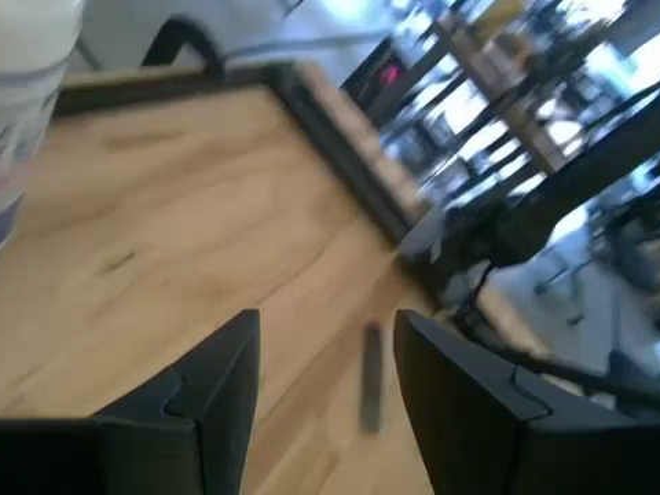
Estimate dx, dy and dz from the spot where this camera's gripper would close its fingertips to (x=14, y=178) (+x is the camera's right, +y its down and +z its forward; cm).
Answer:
(-17.5, -5.8, 12.0)

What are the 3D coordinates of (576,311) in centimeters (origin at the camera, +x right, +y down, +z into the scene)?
(178.1, 46.5, 335.5)

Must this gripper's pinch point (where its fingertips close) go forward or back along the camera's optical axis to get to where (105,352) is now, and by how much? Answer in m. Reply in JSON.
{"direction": "forward", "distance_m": 0.206}

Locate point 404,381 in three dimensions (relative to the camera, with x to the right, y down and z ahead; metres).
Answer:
(0.016, 0.029, 0.099)

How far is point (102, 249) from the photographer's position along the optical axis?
35.4 centimetres

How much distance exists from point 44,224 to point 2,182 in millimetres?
120

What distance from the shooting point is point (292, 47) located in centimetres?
262.7

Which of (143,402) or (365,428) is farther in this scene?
(365,428)

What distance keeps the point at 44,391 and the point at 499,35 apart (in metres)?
2.00

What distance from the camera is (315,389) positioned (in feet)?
1.41

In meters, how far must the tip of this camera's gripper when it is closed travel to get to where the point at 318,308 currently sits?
0.38

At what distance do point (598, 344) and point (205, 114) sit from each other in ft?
11.60

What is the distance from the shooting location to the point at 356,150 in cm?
69.1

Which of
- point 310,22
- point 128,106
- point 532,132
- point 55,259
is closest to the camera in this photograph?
point 55,259

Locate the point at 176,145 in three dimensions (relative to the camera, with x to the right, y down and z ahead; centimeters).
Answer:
(-16.6, -11.1, 47.0)

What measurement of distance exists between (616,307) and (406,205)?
374.9cm

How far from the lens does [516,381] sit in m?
0.07

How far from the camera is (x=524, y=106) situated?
5.681ft

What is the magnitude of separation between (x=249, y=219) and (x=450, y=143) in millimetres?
2474

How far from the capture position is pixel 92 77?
0.42 m

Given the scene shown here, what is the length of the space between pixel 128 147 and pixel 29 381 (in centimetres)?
24.0

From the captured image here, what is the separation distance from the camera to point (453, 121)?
2942mm

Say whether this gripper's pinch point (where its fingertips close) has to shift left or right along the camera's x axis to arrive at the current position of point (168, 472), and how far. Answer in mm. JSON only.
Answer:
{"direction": "left", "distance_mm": 18}

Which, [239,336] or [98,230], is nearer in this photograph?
[239,336]

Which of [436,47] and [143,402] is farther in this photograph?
[436,47]

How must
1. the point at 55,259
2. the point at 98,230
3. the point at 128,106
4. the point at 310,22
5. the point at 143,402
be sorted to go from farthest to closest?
1. the point at 310,22
2. the point at 128,106
3. the point at 98,230
4. the point at 55,259
5. the point at 143,402

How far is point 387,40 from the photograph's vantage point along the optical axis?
2.39 m
